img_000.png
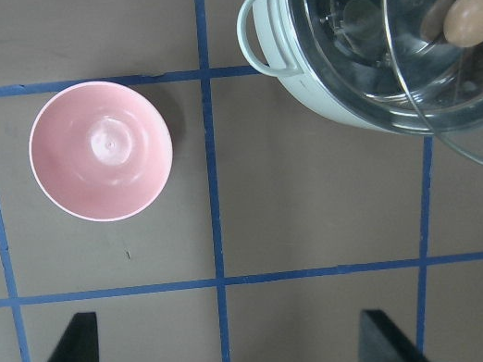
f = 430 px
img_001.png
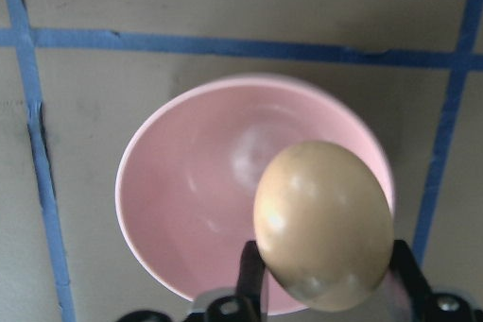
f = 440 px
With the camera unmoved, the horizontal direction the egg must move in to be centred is left.
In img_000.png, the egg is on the right.
